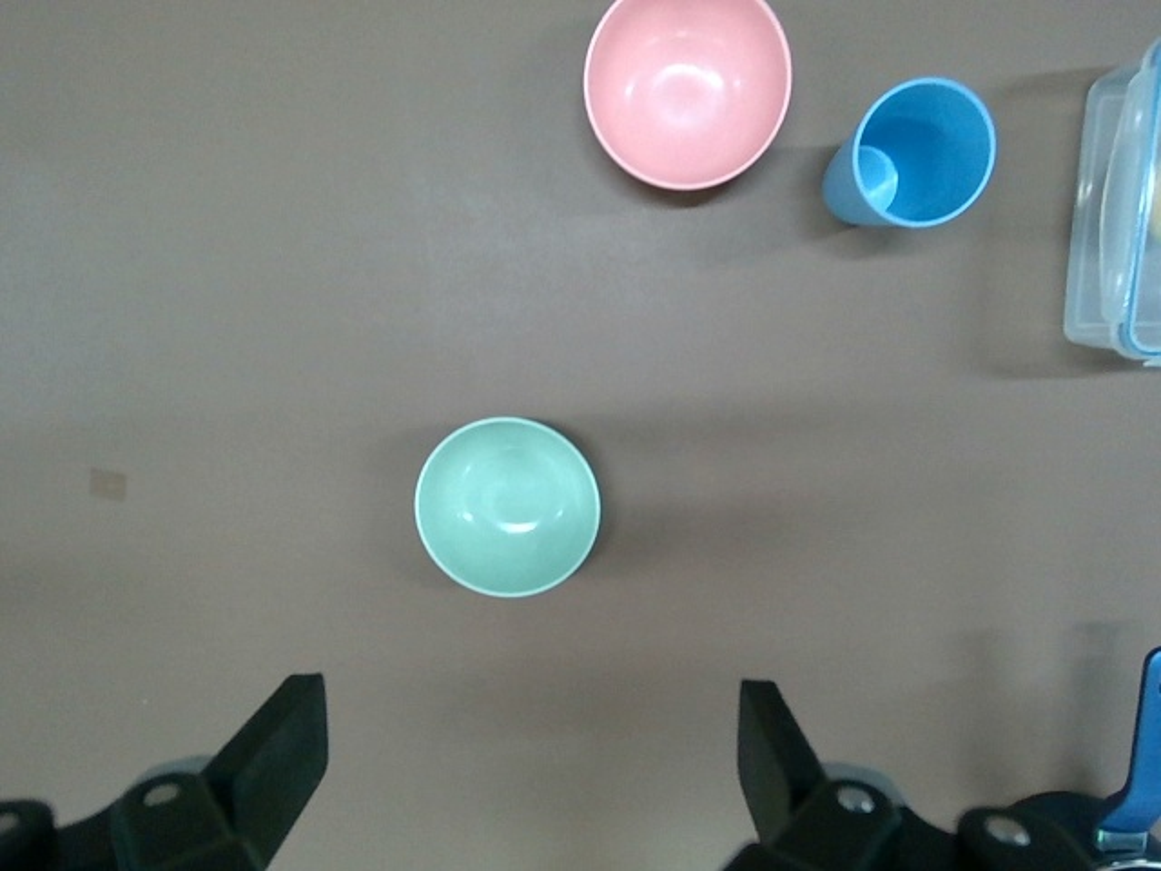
From the image, the width of the green bowl @ (505, 490) is estimated at 5.4 in.
The estimated depth of the green bowl @ (505, 490) from the camera is 22.0 in.
The depth of the pink bowl @ (686, 77) is 19.4 in.
